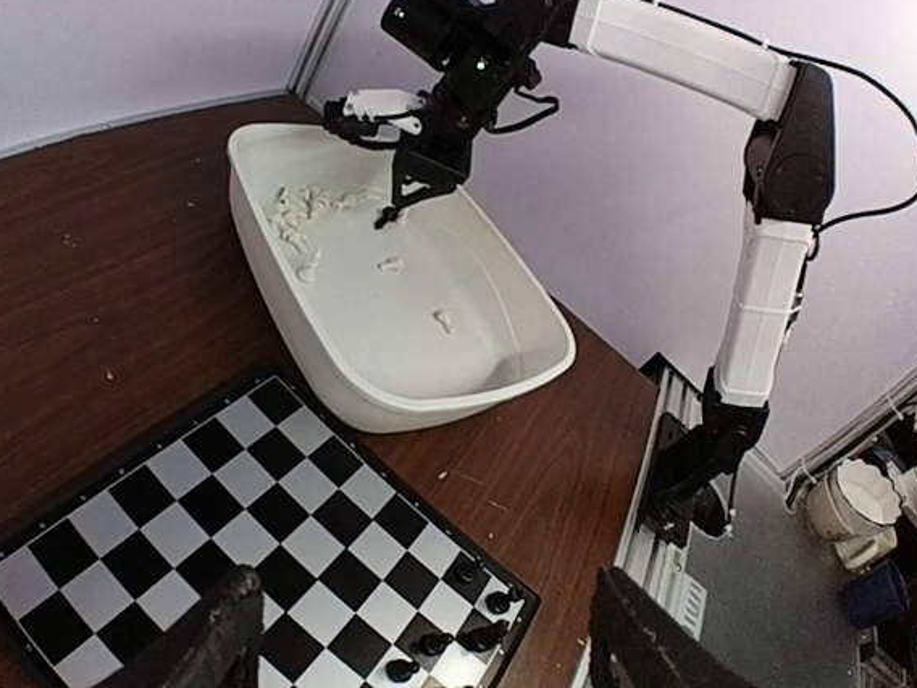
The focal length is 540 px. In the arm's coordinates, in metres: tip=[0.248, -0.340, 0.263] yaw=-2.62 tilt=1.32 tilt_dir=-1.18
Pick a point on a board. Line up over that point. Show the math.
Board: pixel (252, 477)
Where the gripper would land: below the image
Gap right in the image: about -0.017 m
Gap up in the image: about 0.151 m
Image right, in the arm's axes = (cos(yaw), sin(yaw)) = (cos(-2.62), sin(-2.62)) = (-0.867, -0.498)
Image up, in the arm's axes = (-sin(yaw), cos(yaw)) = (0.498, -0.867)
Move = gap right * image right + gap up * image up = -0.017 * (-0.867, -0.498) + 0.151 * (0.498, -0.867) = (0.090, -0.122) m
Target = tip + move = (0.248, -0.340) + (0.090, -0.122) = (0.338, -0.462) m
Distance to move = sqrt(0.090^2 + (-0.122)^2) = 0.152 m
Already lined up (within 0.02 m)? 0.152 >= 0.02, so no
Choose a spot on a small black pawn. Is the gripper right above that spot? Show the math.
Small black pawn: pixel (406, 671)
Where the gripper would land: below the image
Gap right in the image: about 0.099 m
Gap up in the image: about 0.040 m
Image right, in the arm's axes = (cos(yaw), sin(yaw)) = (cos(-2.62), sin(-2.62)) = (-0.867, -0.498)
Image up, in the arm's axes = (-sin(yaw), cos(yaw)) = (0.498, -0.867)
Move = gap right * image right + gap up * image up = 0.099 * (-0.867, -0.498) + 0.040 * (0.498, -0.867) = (-0.066, -0.084) m
Target = tip + move = (0.248, -0.340) + (-0.066, -0.084) = (0.182, -0.424) m
Distance to move = sqrt((-0.066)^2 + (-0.084)^2) = 0.107 m
Lined up (within 0.02 m)? 0.107 >= 0.02, so no
